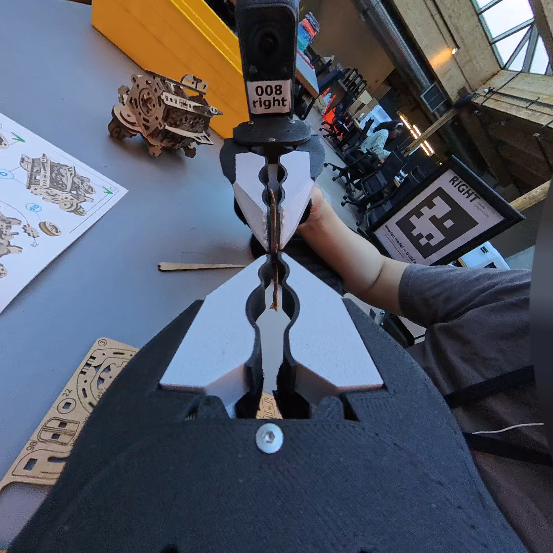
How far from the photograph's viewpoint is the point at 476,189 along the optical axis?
2.010 feet

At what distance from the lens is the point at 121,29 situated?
33.8 centimetres

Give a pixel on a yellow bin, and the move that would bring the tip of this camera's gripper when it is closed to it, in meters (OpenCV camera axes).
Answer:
[167, 39], offset (-0.158, -0.331, 0.185)

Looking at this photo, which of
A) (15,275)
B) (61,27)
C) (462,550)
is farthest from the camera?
(61,27)

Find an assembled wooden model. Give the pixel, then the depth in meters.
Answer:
(161, 119), 0.242 meters

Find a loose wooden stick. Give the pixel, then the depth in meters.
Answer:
(200, 266), 0.242 meters

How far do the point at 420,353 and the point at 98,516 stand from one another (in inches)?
16.32

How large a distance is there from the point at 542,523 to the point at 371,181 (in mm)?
3879

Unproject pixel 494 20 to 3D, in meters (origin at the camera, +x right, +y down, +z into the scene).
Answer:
(4.263, -5.007, 4.540)

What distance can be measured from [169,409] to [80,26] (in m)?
0.525

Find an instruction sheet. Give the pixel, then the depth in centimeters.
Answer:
(51, 191), 18.3 centimeters

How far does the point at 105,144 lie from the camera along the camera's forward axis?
0.246 meters

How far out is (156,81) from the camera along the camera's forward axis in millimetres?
227

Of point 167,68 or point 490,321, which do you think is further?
point 167,68

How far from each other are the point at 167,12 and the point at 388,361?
19.36 inches

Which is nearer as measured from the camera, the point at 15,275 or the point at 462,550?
the point at 462,550

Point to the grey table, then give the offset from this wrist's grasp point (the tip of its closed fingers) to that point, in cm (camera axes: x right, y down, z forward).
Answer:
[143,239], offset (-12.3, -2.0, 6.4)

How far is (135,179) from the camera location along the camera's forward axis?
9.75 inches

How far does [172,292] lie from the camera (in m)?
0.208

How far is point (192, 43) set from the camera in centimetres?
33.7

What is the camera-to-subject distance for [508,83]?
4.802 m

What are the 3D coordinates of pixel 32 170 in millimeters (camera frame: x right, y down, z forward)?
(-192, -84, 183)
